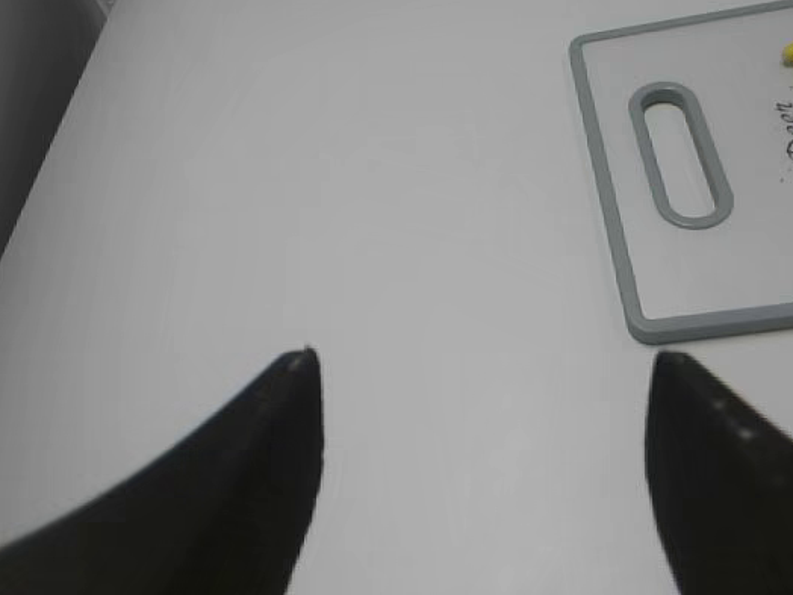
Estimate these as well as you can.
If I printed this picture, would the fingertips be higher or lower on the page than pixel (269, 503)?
Higher.
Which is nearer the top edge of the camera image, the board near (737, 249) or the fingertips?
The board near (737, 249).
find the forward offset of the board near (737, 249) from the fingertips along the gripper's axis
0.247 m.
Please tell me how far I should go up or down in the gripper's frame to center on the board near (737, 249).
Down 0.079 m.
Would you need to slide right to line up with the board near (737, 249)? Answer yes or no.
Yes.
